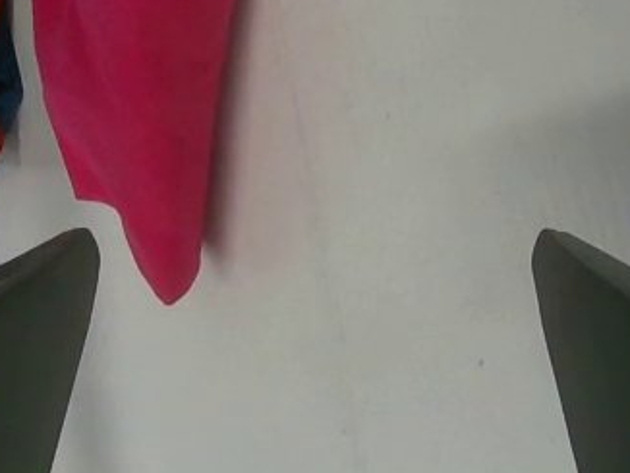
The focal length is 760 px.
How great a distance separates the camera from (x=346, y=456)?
1.138 feet

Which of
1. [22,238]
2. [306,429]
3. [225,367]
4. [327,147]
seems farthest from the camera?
[22,238]

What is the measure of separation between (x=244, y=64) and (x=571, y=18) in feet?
0.615

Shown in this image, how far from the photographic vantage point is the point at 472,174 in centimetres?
26.3

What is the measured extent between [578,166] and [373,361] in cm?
13.2

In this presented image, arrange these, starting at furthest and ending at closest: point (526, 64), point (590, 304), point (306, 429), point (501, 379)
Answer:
point (306, 429)
point (501, 379)
point (526, 64)
point (590, 304)

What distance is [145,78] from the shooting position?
34.6 centimetres

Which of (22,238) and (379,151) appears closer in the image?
(379,151)

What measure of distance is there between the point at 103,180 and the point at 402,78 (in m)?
0.194

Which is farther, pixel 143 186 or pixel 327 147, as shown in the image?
pixel 143 186

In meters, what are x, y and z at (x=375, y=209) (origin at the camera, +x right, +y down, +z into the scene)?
(0.025, -0.012, 0.306)

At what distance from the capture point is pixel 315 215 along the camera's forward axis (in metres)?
0.339

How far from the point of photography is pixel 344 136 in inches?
12.40

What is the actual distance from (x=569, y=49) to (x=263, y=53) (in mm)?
170

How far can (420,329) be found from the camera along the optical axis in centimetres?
29.6

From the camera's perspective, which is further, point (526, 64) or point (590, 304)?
point (526, 64)

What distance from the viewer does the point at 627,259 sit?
0.722 feet

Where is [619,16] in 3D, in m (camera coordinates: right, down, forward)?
(0.087, -0.064, 0.209)

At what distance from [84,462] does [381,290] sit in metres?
0.429

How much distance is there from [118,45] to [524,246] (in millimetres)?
207

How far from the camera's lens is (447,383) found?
0.289 m

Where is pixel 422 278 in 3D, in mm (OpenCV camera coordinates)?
(41, 15, 290)

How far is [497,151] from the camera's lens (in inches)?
9.90
